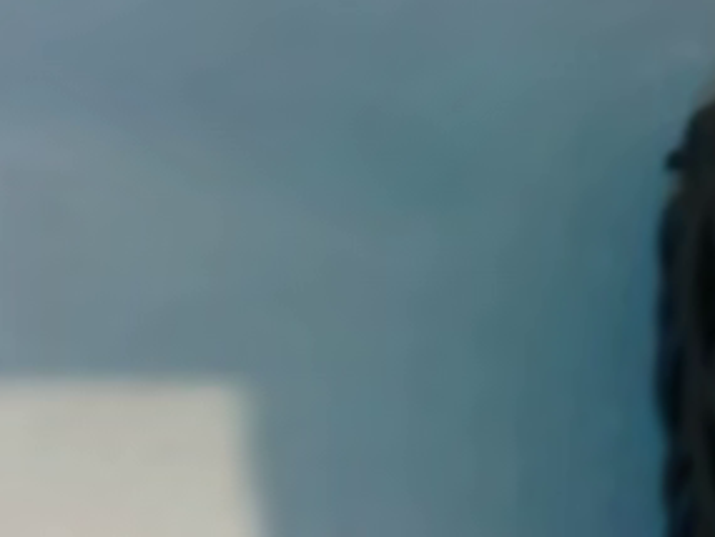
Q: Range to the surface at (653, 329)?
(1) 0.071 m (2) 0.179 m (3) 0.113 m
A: 2
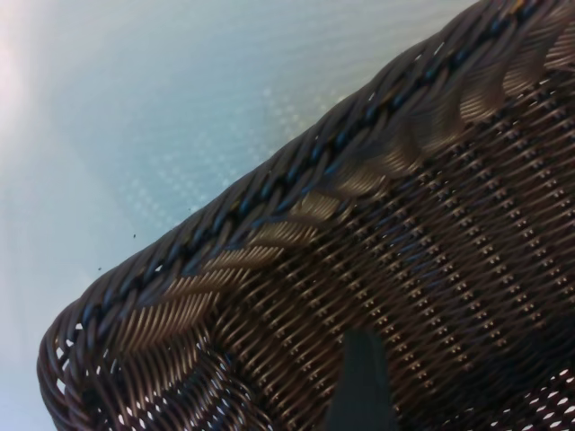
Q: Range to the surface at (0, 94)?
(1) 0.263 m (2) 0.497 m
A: 1
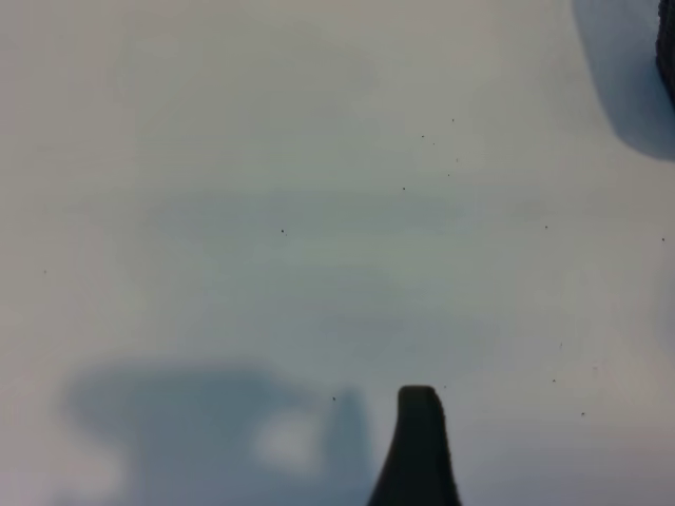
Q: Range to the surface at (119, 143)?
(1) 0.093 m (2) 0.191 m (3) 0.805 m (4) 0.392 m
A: 4
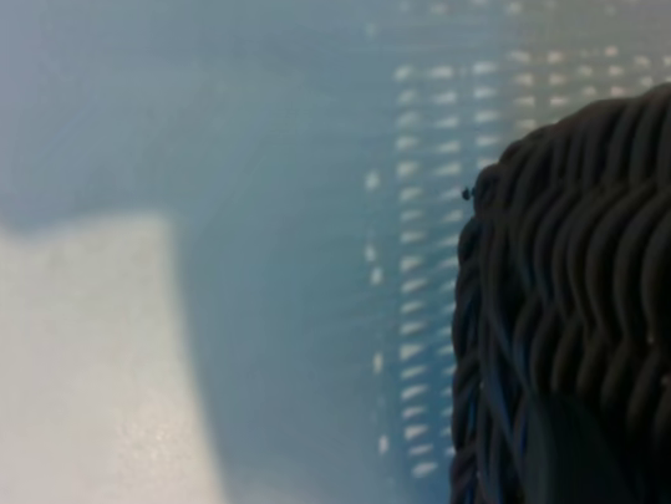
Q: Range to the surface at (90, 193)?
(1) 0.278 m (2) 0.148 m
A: 2
